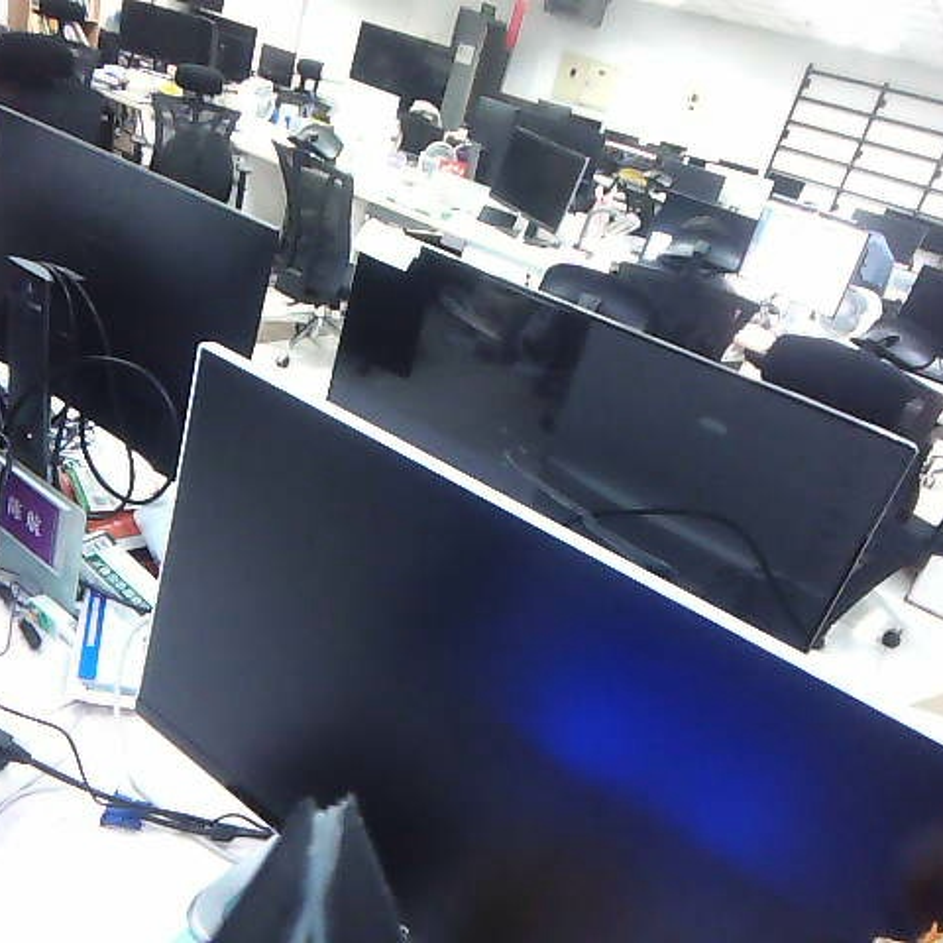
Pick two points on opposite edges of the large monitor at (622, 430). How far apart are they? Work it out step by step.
True size ≈ 50.6 cm
Opposite edges: (352, 295), (860, 549)
Size in pixels = √((860 - 352)² + (549 - 295)²) = 568 px
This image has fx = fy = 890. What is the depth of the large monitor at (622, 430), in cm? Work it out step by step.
Distance from the camera = focal length · true size / size in pixels = 890 · 50.6 / 568 = 79.3 cm
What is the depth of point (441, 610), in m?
0.520
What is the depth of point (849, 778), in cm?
40.1
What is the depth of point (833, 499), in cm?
69.3
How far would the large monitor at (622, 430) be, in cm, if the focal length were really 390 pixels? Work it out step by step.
Distance from the camera = focal length · true size / size in pixels = 390 · 50.6 / 568 = 34.7 cm
